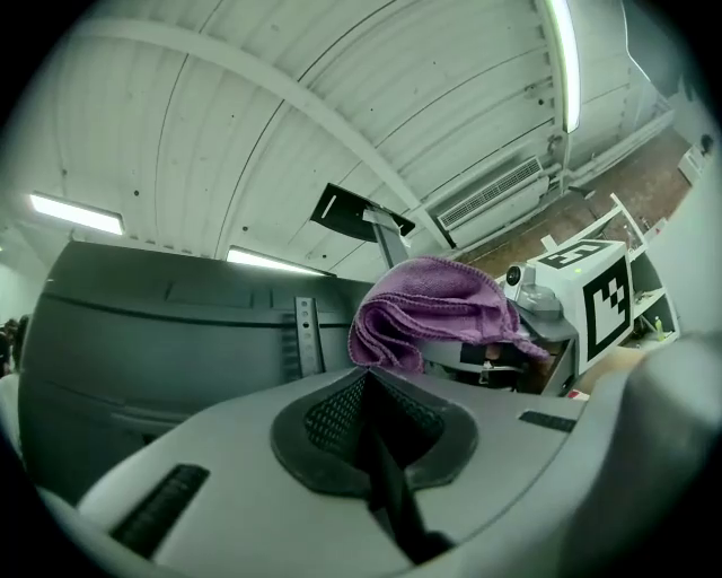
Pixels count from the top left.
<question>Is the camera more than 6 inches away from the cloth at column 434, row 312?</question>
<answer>no</answer>
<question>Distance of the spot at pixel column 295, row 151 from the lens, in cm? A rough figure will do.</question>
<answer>about 101 centimetres</answer>
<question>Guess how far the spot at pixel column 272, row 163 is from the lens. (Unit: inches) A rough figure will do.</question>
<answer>about 41 inches</answer>
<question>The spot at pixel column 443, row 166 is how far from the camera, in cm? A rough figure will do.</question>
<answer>about 131 centimetres</answer>
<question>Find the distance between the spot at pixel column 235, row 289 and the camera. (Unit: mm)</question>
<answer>about 227 millimetres</answer>
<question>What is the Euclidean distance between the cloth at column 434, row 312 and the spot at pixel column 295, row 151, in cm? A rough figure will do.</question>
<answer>about 145 centimetres</answer>
